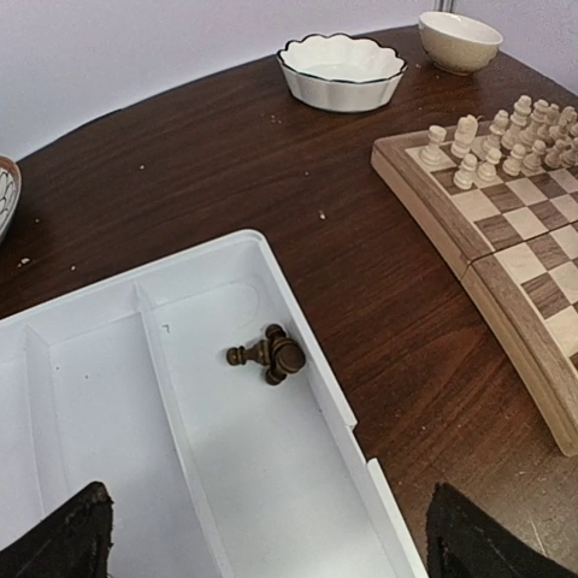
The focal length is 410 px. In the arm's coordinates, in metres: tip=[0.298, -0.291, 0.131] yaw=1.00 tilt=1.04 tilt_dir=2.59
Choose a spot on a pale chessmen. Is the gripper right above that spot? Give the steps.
Pale chessmen: at (465, 175)
Spot straight below the gripper: (280, 531)
Error right in the image ≈ 0.148 m
Error up in the image ≈ 0.230 m
Image right, in the arm's axes = (cos(yaw), sin(yaw)) = (cos(1.00), sin(1.00)) = (0.540, 0.841)
Image up, in the arm's axes = (-sin(yaw), cos(yaw)) = (-0.841, 0.540)
Move = error right × image right + error up × image up = 0.148 × (0.540, 0.841) + 0.230 × (-0.841, 0.540) = (-0.114, 0.249) m
Goal = tip + move = (0.298, -0.291) + (-0.114, 0.249) = (0.184, -0.042) m
Length of the move = √((-0.114)² + 0.249²) = 0.274 m
Lined up (within 0.02 m)? 0.274 ≥ 0.02, so no
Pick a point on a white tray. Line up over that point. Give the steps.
White tray: at (237, 476)
Spot straight below the gripper: (280, 531)
Error right in the image ≈ -0.023 m
Error up in the image ≈ 0.030 m
Image right, in the arm's axes = (cos(yaw), sin(yaw)) = (cos(1.00), sin(1.00)) = (0.540, 0.841)
Image up, in the arm's axes = (-sin(yaw), cos(yaw)) = (-0.841, 0.540)
Move = error right × image right + error up × image up = -0.023 × (0.540, 0.841) + 0.030 × (-0.841, 0.540) = (-0.038, -0.003) m
Goal = tip + move = (0.298, -0.291) + (-0.038, -0.003) = (0.260, -0.294) m
Length of the move = √((-0.038)² + (-0.003)²) = 0.038 m
Lined up before the move (within 0.02 m)? 0.038 ≥ 0.02, so no
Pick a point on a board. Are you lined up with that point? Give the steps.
Board: at (540, 246)
Spot straight below the gripper: (280, 531)
Error right in the image ≈ 0.195 m
Error up in the image ≈ 0.167 m
Image right, in the arm's axes = (cos(yaw), sin(yaw)) = (cos(1.00), sin(1.00)) = (0.540, 0.841)
Image up, in the arm's axes = (-sin(yaw), cos(yaw)) = (-0.841, 0.540)
Move = error right × image right + error up × image up = 0.195 × (0.540, 0.841) + 0.167 × (-0.841, 0.540) = (-0.035, 0.254) m
Goal = tip + move = (0.298, -0.291) + (-0.035, 0.254) = (0.263, -0.037) m
Length of the move = √((-0.035)² + 0.254²) = 0.256 m
Lined up (within 0.02 m)? 0.256 ≥ 0.02, so no
